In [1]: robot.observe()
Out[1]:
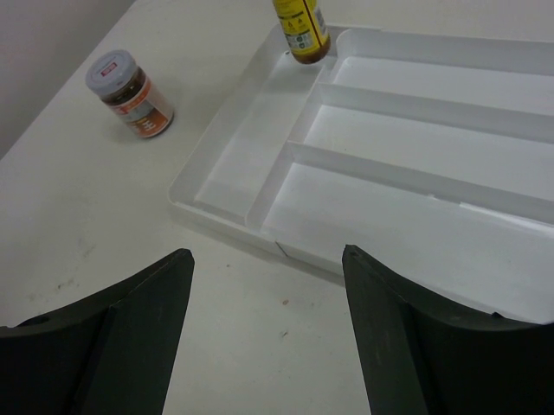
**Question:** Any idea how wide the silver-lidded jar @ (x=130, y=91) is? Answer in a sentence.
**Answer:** Measured across, the silver-lidded jar @ (x=130, y=91) comes to 58 mm.

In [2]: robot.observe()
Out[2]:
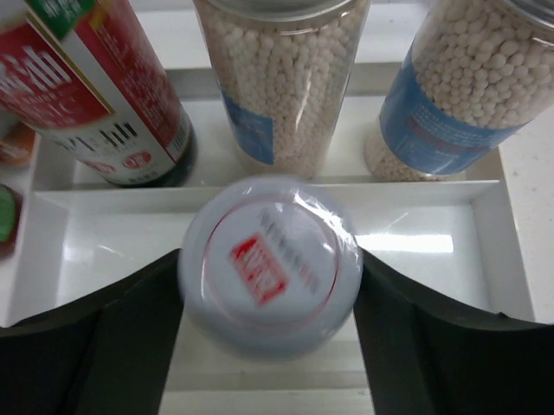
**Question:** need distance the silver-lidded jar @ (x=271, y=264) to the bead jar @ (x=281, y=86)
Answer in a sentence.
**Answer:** The distance from the silver-lidded jar @ (x=271, y=264) to the bead jar @ (x=281, y=86) is 63 mm.

